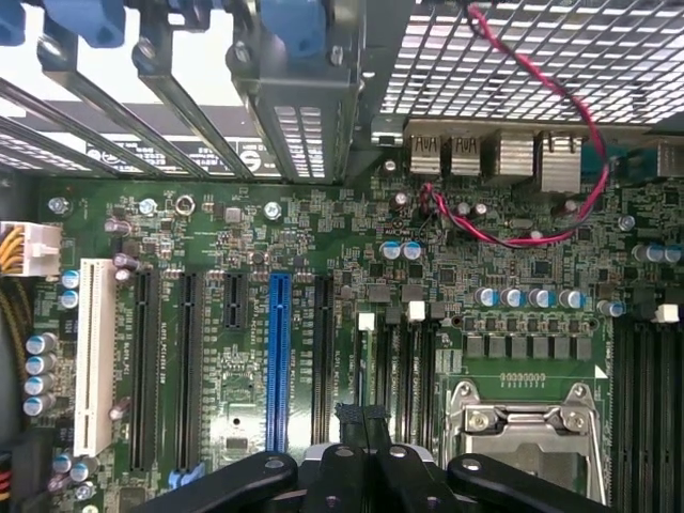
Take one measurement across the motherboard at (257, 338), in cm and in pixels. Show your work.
Actual span: about 26.7 cm
Edge pixels: (57, 343), (613, 331)
Span in the image = sqrt((613 - 57)^2 + (343 - 331)^2) = 556 px
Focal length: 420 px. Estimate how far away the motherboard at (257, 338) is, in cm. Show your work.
Distance = focal length * actual span / span in the image = 420 * 26.7 / 556 = 20.2 cm
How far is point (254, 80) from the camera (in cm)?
9.3
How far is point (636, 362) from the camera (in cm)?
20.3
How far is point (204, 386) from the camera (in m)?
0.199
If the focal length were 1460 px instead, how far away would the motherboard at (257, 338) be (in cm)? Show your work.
Distance = focal length * actual span / span in the image = 1460 * 26.7 / 556 = 70.1 cm
